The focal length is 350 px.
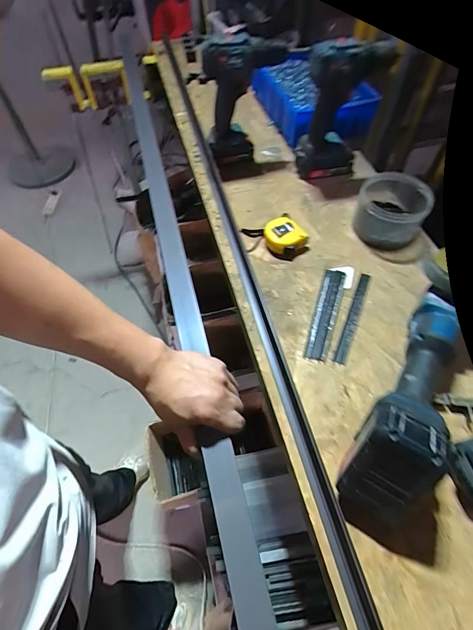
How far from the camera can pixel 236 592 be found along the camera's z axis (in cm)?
37.5

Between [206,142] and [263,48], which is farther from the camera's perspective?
[206,142]

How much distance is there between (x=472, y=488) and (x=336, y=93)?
61.8 centimetres

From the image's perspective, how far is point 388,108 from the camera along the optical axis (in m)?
0.95

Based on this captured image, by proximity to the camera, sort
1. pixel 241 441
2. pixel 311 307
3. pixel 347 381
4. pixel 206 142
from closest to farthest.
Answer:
pixel 347 381
pixel 311 307
pixel 206 142
pixel 241 441

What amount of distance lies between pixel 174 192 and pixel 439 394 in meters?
1.32

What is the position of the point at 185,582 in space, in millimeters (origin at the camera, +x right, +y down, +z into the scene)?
(-161, 843, 1087)

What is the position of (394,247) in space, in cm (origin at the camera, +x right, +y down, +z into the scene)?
(27.7, -11.8, 60.8)

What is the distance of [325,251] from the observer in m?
0.61

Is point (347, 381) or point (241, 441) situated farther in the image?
point (241, 441)

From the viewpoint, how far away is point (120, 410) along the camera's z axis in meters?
1.39

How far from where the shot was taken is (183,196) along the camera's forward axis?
1.49 metres

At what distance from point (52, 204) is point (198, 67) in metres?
1.55

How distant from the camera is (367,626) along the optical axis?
34.9 centimetres

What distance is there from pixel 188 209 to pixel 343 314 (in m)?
1.09

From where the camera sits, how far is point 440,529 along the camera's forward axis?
388mm

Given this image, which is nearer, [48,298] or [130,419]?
[48,298]

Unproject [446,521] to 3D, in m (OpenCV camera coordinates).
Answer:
(0.237, 0.232, 0.390)

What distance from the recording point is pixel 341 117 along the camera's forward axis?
709 mm

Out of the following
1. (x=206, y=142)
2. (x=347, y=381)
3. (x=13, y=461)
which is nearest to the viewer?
(x=13, y=461)

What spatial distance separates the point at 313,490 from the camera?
41.9cm

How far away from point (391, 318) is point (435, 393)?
132 millimetres

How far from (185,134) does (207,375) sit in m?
0.64
